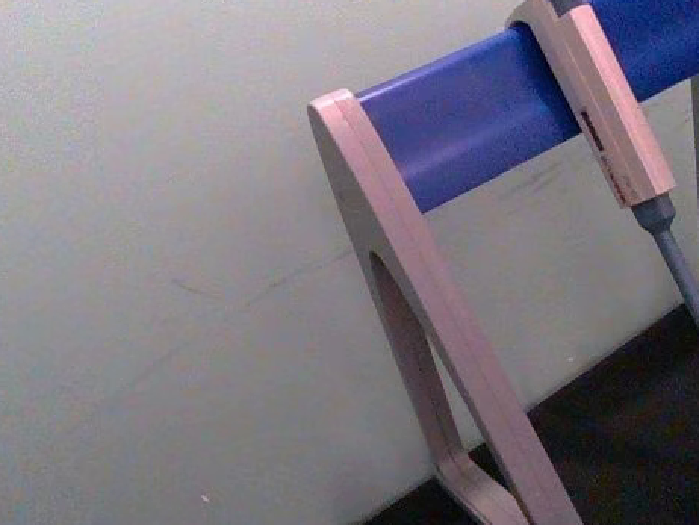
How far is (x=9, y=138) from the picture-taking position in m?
0.36

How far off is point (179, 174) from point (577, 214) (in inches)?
10.93

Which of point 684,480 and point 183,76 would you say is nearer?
point 684,480

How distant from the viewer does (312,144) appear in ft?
1.27

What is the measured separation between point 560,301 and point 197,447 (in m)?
0.27

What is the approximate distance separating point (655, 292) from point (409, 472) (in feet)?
0.78

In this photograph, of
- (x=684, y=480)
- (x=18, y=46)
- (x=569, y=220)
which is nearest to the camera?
(x=684, y=480)

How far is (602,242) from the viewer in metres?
0.44

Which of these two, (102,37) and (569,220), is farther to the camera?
(569,220)

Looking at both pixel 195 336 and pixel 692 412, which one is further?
pixel 195 336

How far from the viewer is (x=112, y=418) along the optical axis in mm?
384

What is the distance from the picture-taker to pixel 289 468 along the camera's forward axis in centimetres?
42.0

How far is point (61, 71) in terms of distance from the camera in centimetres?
35.8

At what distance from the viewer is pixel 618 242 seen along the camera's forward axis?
44.0 centimetres

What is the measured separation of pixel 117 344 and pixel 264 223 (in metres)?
0.12

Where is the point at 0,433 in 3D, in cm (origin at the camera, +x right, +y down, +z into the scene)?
(-20.5, 10.1, 37.2)

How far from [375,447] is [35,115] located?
0.30 meters

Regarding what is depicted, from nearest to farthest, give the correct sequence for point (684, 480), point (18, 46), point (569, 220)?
point (684, 480) → point (18, 46) → point (569, 220)

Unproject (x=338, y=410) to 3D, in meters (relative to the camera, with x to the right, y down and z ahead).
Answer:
(-0.007, 0.102, 0.417)

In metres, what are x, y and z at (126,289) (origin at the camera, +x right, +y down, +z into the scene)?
(-0.134, 0.016, 0.373)

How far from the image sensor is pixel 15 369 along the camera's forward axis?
0.37 meters

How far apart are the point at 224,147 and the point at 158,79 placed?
56mm

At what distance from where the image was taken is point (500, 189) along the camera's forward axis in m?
0.41
